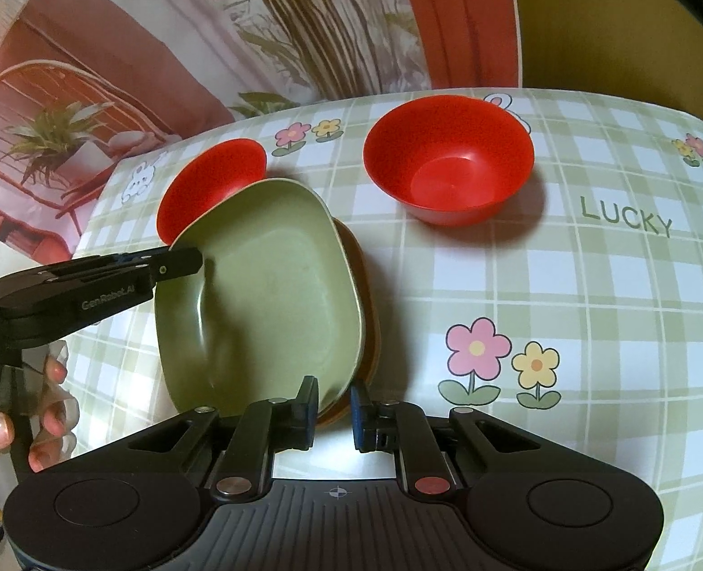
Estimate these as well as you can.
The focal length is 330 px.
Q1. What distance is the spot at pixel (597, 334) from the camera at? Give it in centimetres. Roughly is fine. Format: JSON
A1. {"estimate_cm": 18}

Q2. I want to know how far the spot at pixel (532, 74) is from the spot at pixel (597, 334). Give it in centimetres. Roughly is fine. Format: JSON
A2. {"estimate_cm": 29}

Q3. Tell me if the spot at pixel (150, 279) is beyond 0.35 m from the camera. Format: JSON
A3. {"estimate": false}

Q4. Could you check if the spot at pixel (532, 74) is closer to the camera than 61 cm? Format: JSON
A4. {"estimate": true}

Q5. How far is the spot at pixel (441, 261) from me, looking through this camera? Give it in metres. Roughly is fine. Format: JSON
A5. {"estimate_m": 0.23}

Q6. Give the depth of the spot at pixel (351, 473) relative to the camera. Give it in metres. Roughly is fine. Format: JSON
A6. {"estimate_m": 0.19}

